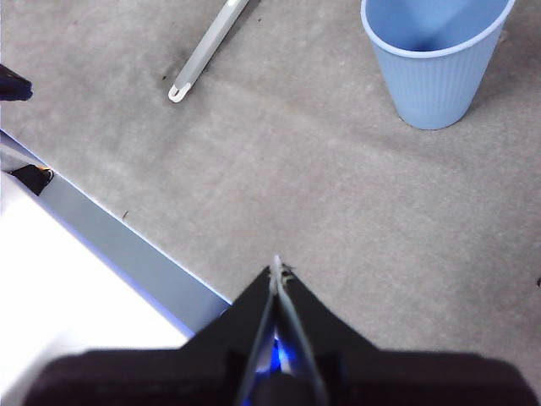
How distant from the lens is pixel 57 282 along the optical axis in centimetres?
38.7

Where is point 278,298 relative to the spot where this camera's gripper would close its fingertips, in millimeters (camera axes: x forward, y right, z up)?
(-21, 0, -3)

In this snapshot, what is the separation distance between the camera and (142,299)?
350mm

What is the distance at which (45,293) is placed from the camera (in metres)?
0.387

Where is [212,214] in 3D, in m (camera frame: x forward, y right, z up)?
(0.346, -0.059, -0.012)

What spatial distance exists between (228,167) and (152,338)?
16.7 centimetres

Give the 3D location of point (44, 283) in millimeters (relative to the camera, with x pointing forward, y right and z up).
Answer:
(392, -238, -84)

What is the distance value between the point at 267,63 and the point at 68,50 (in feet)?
0.964

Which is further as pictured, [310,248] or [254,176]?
[254,176]

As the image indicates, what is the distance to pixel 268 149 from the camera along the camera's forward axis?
34.9 cm

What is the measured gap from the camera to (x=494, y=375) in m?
0.054

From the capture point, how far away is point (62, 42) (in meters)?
0.509

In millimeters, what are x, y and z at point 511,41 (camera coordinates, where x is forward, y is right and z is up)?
(306, 188, 128)

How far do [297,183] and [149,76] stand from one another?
0.757 ft

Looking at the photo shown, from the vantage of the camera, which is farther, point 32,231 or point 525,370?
point 32,231

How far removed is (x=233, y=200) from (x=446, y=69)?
198 millimetres

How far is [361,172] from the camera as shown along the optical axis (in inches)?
12.27

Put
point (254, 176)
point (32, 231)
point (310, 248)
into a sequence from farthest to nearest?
1. point (32, 231)
2. point (254, 176)
3. point (310, 248)

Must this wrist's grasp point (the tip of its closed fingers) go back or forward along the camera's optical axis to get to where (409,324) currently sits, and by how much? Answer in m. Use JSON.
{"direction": "forward", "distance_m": 0.130}

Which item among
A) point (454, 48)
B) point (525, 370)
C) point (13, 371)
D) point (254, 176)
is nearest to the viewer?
point (454, 48)

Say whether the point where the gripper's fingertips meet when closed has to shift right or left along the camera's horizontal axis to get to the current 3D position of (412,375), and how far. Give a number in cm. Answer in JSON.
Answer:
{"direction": "right", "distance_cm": 1.9}

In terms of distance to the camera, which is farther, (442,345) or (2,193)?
(2,193)

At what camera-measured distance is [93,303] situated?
1.194ft

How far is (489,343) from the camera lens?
0.245 metres

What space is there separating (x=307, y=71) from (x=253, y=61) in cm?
6.3

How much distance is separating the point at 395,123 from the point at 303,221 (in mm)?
111

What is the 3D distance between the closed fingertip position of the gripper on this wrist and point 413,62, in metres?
0.155
